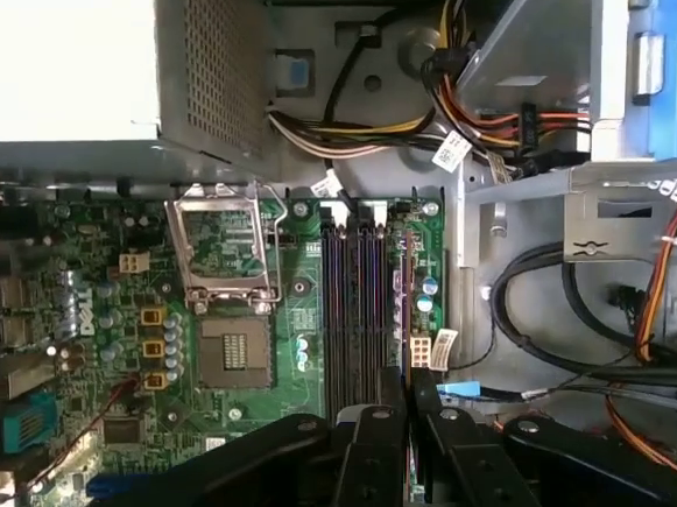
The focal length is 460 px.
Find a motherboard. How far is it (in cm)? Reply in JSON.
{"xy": [159, 375], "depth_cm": 25.3}
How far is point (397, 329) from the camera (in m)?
0.251
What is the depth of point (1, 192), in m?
0.225
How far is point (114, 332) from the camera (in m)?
0.258
